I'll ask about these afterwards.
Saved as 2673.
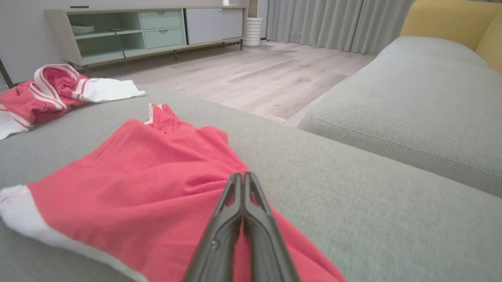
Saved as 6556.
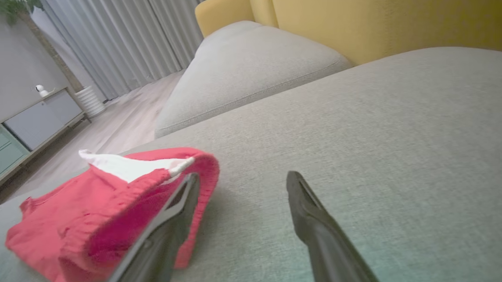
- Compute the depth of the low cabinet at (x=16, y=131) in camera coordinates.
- 1.73 m
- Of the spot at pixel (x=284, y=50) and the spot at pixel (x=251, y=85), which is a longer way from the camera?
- The spot at pixel (x=284, y=50)
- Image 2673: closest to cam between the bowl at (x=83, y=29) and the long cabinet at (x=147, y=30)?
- The bowl
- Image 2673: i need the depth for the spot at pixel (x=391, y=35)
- 2.90 m
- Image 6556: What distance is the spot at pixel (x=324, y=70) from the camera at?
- 0.53 m
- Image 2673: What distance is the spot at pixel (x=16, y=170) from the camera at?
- 0.23 m
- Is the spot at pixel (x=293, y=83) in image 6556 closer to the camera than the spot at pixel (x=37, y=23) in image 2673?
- Yep
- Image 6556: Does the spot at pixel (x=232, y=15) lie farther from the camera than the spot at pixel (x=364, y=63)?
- Yep
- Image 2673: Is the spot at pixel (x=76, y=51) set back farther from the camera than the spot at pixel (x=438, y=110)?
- Yep
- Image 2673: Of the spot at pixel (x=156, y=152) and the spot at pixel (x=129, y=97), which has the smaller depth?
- The spot at pixel (x=156, y=152)
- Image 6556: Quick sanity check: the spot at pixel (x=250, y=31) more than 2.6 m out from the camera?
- Nope
